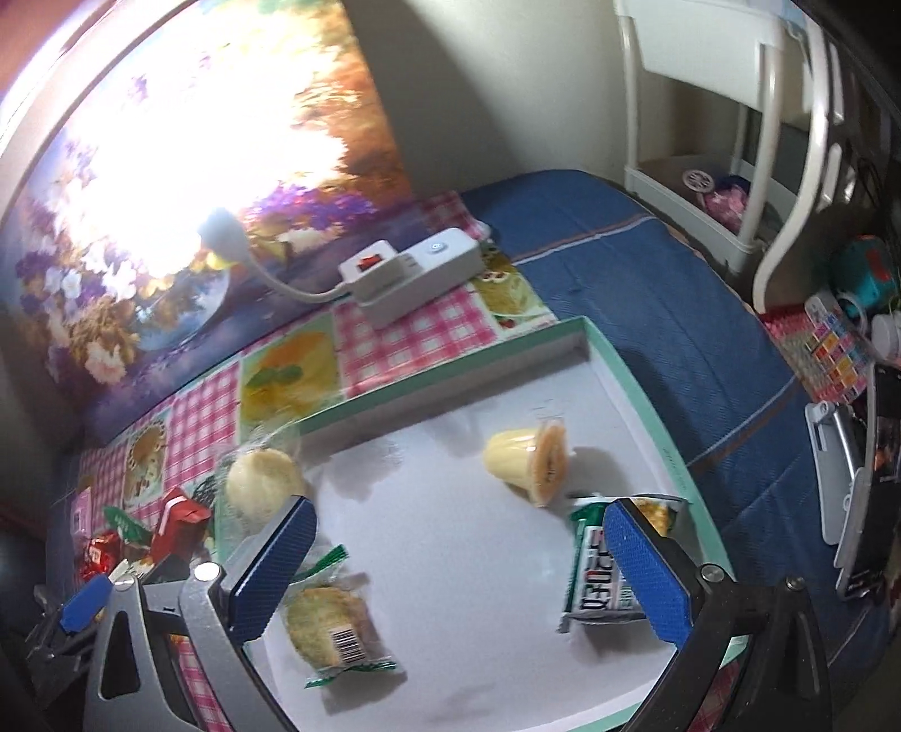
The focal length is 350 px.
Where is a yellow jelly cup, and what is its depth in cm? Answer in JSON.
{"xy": [530, 459], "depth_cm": 16.6}
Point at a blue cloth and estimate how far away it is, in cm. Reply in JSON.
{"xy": [648, 282], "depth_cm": 25.7}
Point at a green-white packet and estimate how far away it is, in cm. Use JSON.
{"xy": [603, 586], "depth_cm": 13.6}
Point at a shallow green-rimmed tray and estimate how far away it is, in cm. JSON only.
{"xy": [450, 554], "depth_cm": 18.7}
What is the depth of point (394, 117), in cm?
29.8
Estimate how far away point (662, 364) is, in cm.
21.8
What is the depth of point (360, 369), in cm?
27.5
